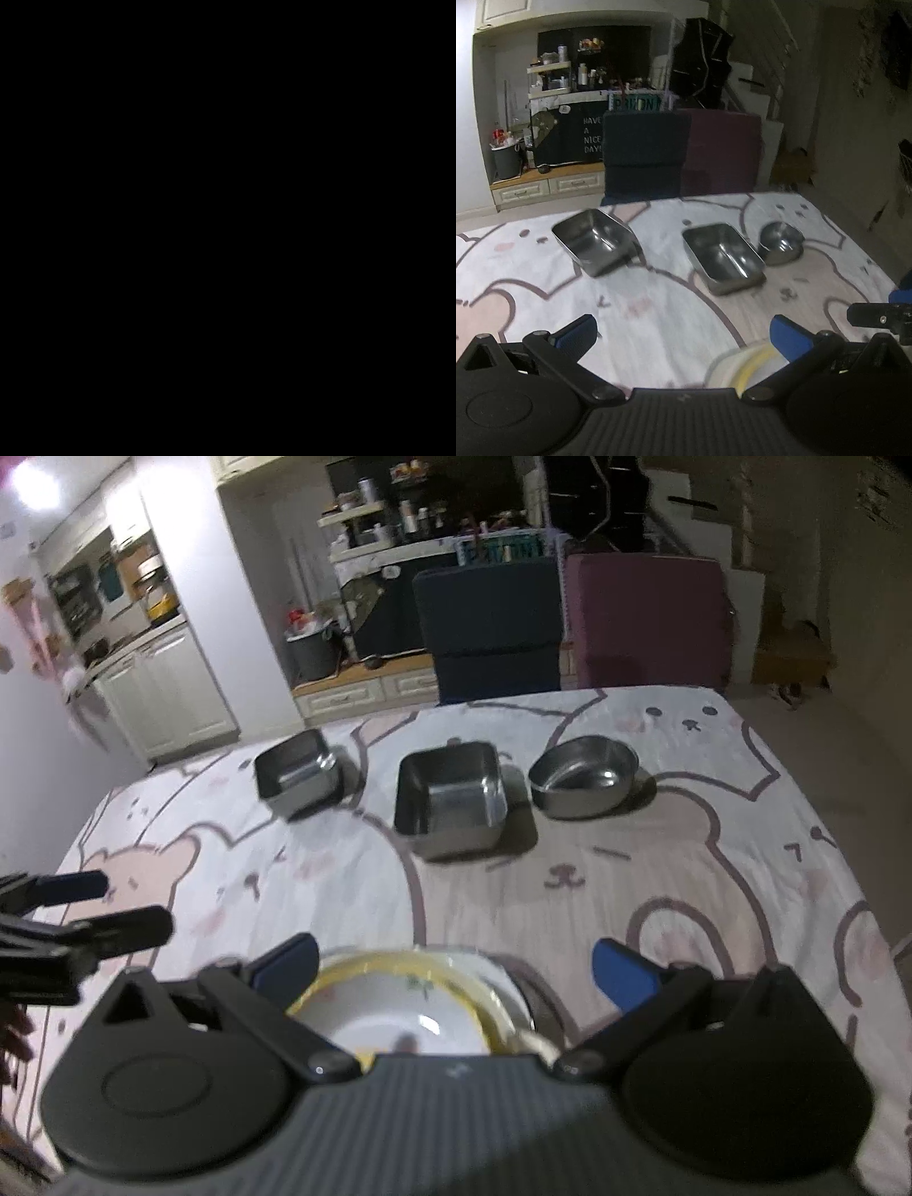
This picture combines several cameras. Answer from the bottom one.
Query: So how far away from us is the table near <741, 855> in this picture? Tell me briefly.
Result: Looks like 1.1 feet.
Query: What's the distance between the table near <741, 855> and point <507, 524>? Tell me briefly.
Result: That's roughly 6.7 feet.
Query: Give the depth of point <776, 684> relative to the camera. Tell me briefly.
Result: I'd say 6.1 feet.
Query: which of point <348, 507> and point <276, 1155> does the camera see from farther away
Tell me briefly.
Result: Point <348, 507> is deeper.
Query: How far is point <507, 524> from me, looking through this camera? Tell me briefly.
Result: 5.4 feet.
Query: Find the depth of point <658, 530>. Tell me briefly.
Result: The camera is 4.6 feet from point <658, 530>.
